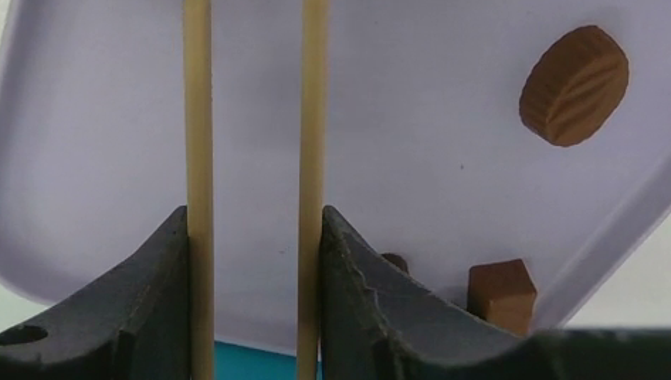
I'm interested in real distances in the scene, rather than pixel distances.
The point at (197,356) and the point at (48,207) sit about 0.09 meters from each other.
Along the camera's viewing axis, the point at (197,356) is 0.13 meters out.
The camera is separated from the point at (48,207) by 0.19 meters.
